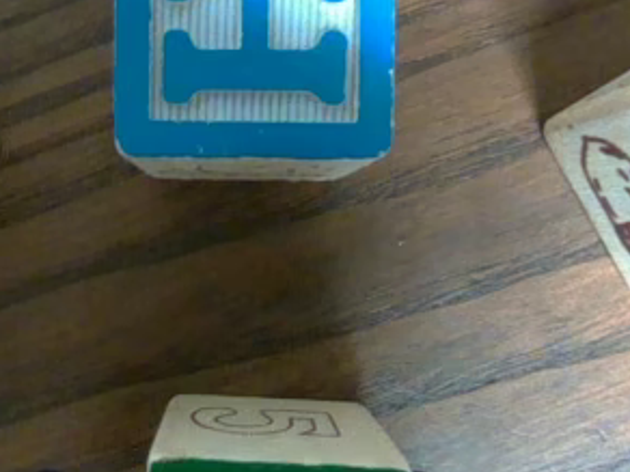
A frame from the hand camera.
Out of the spot at pixel <272, 46> and the spot at pixel <149, 326>, which one is the farther away? The spot at pixel <149, 326>.
From this vantage point, how far off is the spot at pixel <449, 300>? 0.11 meters.
Tell me the distance from the camera to the spot at pixel <18, 61>. 0.10 meters.
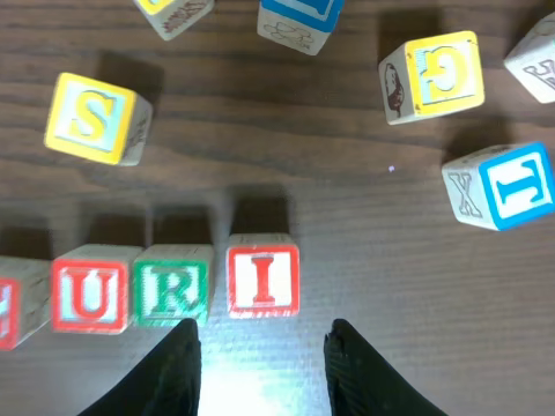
Out of the spot at pixel <334, 350> and the spot at pixel <268, 318>, which one is the farther away? The spot at pixel <268, 318>.
From this vantage point, how far off is the spot at pixel <343, 108>? 0.18 meters.
Tell me the distance from the camera to the spot at pixel <217, 216>. 0.18 meters.
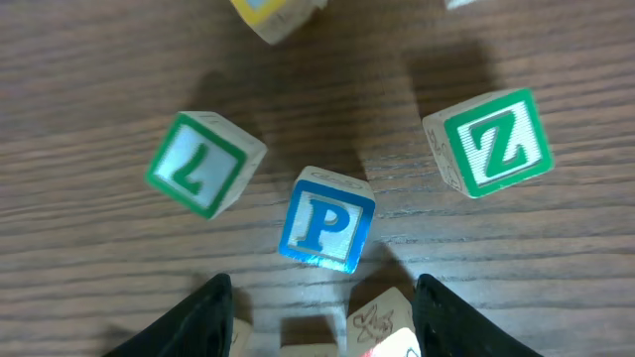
From this vantage point, how far off is the spot at pixel <441, 194>? 0.14 meters.
Tell me the distance from the camera to the spot at pixel <19, 327>. 0.17 meters.
